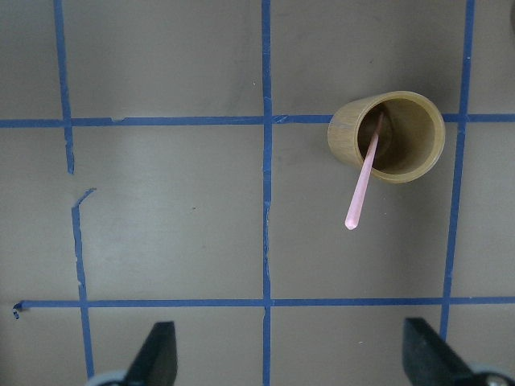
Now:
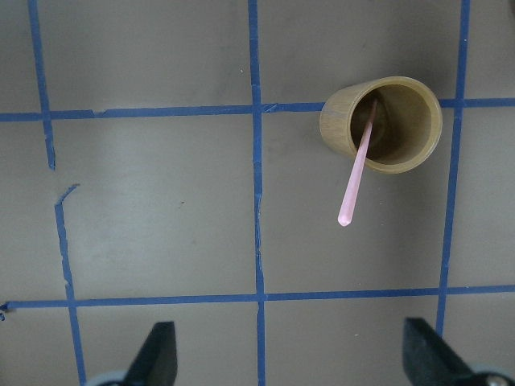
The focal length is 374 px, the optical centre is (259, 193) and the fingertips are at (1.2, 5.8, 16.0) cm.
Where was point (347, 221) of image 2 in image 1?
[353, 225]
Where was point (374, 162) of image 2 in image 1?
[380, 172]
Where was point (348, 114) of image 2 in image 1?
[356, 126]
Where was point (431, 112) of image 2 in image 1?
[435, 126]
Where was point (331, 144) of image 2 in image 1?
[338, 154]
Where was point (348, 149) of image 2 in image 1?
[355, 159]
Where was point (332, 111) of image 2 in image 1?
[340, 123]
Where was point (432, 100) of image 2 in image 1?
[436, 114]
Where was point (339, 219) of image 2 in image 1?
[346, 223]
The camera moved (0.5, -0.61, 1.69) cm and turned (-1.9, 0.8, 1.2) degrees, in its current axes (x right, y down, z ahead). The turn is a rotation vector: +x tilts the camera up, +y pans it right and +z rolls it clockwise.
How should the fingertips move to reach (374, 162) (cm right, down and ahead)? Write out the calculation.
In image 1: (380, 172)
Lens distortion: small
With the camera's turn undone = (380, 172) rotated by (1.9, -0.8, -1.2) degrees = (374, 157)
Disparity in y = 157 - 162 = -5 px, too small to triangulate
Estimated depth ≈ 32.8 cm
Right of the camera = (x - centre x) × depth / focal length = (374 - 259) × 32.8 / 374 = 10.1 cm
Down from the camera = (y - centre y) × depth / focal length = (162 - 193) × 32.8 / 374 = -2.7 cm
From the fingertips = (right, down, depth) - fingertips = (10.1, -2.7, 32.8) - (1.2, 5.8, 16.0) = (8.9, -8.5, 16.8) cm
Would closing now pinch that exact spot? no
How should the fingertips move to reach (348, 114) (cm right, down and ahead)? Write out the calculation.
In image 1: (356, 126)
Lens distortion: small
With the camera's turn undone = (356, 126) rotated by (1.9, -0.8, -1.2) degrees = (350, 111)
Disparity in y = 111 - 114 = -3 px, too small to triangulate
Estimated depth ≈ 31.7 cm
Right of the camera = (x - centre x) × depth / focal length = (348 - 259) × 31.7 / 374 = 7.5 cm
Down from the camera = (y - centre y) × depth / focal length = (114 - 193) × 31.7 / 374 = -6.7 cm
From the fingertips = (right, down, depth) - fingertips = (7.5, -6.7, 31.7) - (1.2, 5.8, 16.0) = (6.3, -12.5, 15.7) cm
Would closing now pinch that exact spot? no
